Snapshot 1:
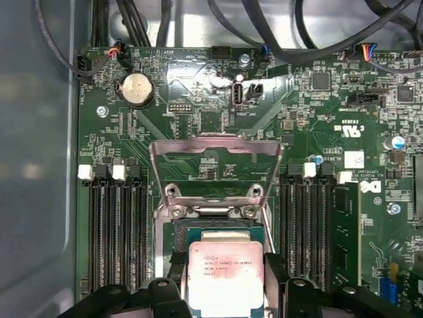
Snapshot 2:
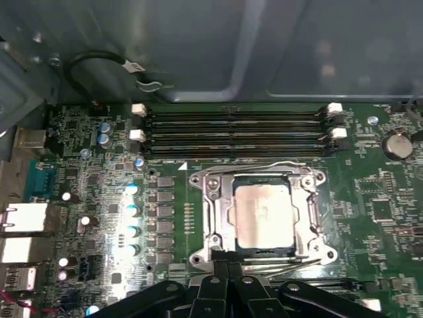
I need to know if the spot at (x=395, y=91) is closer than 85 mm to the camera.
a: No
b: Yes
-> a: No
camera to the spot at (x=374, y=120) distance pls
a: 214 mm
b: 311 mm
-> a: 214 mm
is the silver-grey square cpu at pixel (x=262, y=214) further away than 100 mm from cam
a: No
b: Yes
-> b: Yes
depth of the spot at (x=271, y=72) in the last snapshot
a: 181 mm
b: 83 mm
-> a: 181 mm
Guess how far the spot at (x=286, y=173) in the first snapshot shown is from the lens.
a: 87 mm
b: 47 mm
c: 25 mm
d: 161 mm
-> d: 161 mm
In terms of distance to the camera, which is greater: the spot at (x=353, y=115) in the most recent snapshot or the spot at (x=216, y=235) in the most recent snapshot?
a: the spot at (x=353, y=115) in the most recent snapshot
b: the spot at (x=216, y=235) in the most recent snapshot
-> a: the spot at (x=353, y=115) in the most recent snapshot
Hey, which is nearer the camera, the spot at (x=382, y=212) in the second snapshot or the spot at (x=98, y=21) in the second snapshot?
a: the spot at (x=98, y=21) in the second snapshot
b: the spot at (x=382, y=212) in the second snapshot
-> a: the spot at (x=98, y=21) in the second snapshot
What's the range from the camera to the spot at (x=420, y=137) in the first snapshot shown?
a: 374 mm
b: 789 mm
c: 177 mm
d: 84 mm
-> c: 177 mm
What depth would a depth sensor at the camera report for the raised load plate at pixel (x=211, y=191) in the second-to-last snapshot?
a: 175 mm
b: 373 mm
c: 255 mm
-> a: 175 mm
